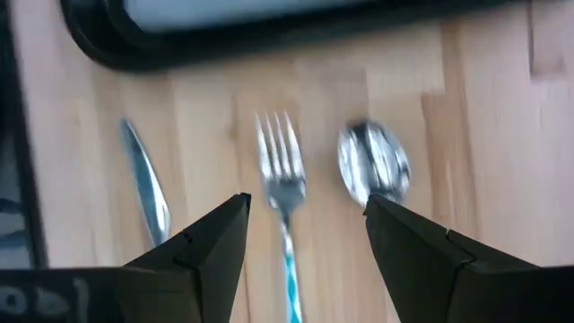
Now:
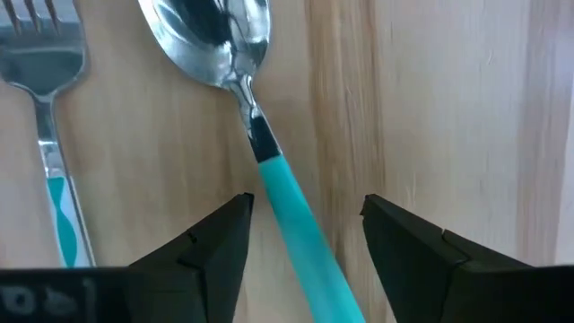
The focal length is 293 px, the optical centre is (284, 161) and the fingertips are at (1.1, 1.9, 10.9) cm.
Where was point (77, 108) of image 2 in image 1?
[299, 219]
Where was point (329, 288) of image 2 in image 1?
out of view
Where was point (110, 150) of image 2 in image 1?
[312, 241]
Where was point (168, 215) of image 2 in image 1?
[342, 280]
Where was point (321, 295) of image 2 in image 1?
out of view
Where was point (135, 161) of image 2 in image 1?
[325, 248]
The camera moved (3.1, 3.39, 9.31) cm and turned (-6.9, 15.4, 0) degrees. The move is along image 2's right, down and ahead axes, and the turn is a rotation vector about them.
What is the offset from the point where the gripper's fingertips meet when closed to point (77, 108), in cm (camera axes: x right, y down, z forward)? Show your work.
In image 1: (299, 219)
Lens distortion: small
With the camera's turn undone = (299, 219) rotated by (6.9, -15.4, 0) degrees = (220, 184)
Parallax in x = 220 − 77 = 143 px
Pixels from centre = 220 − 284 = -64 px
Depth = (focal length × move right − pixels from centre × move ahead) ÷ parallax = (293 × 3.1 − (-64) × 9.31) ÷ 143 = (908.3 − (-595.84)) ÷ 143 = 1504.14 ÷ 143 = 10.5 cm
Right of the camera = (x − centre x) × depth ÷ focal length = (77 − 284) × 10.5 ÷ 293 = -7.4 cm
Down from the camera = (y − centre y) × depth ÷ focal length = (108 − 161) × 10.5 ÷ 293 = -1.9 cm
Offset = (right, down, depth) − fingertips = (-7.4, -1.9, 10.5) − (1.1, 1.9, 10.9) = (-8.5, -3.8, -0.4) cm
If I closed now, would that point be between the fingertips? no
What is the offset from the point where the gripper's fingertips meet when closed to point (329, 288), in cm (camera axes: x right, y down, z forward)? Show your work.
In image 1: out of view, so can't triangulate
Depth by eye ≈ 11.3 cm
Right of the camera = (x − centre x) × depth ÷ focal length = (329 − 284) × 11.3 ÷ 293 = 1.7 cm
Down from the camera = (y − centre y) × depth ÷ focal length = (288 − 161) × 11.3 ÷ 293 = 4.9 cm
Offset = (right, down, depth) − fingertips = (1.7, 4.9, 11.3) − (1.1, 1.9, 10.9) = (0.6, 3.0, 0.4) cm
If I closed now, would that point be between the fingertips? no
